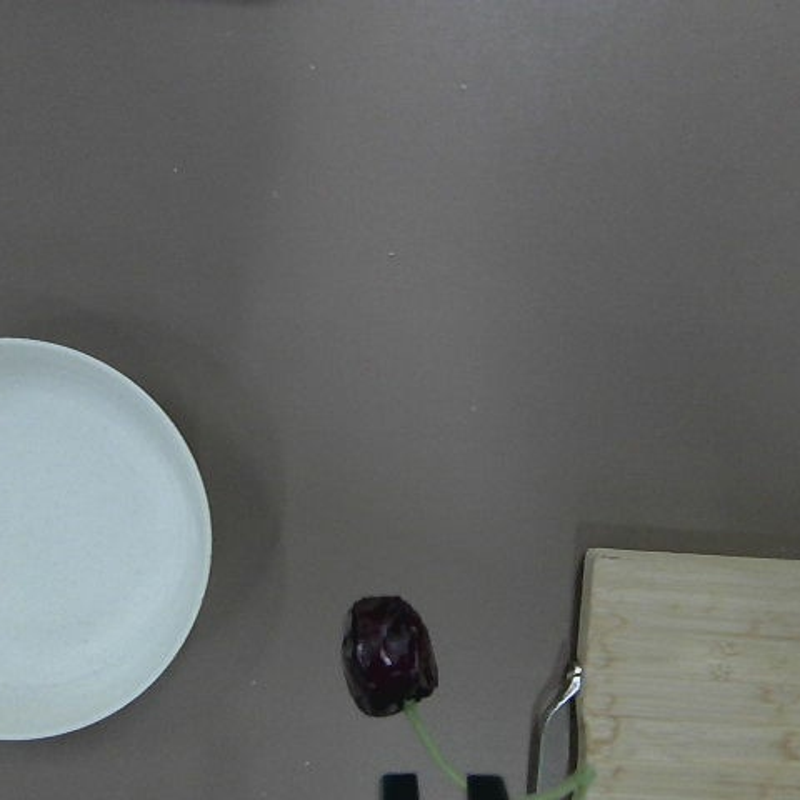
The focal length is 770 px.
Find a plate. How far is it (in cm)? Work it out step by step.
Position in the image: (27, 517)
Edge pixels: (25, 340), (25, 737)
Size in pixels = 737 - 340 = 397 px
Actual size ~ 20.1 cm
Depth = focal length * actual size / size in pixels = 770 * 20.1 / 397 = 39.0 cm
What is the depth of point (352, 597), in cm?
41.3
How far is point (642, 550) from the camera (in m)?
0.416
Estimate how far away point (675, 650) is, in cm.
40.2
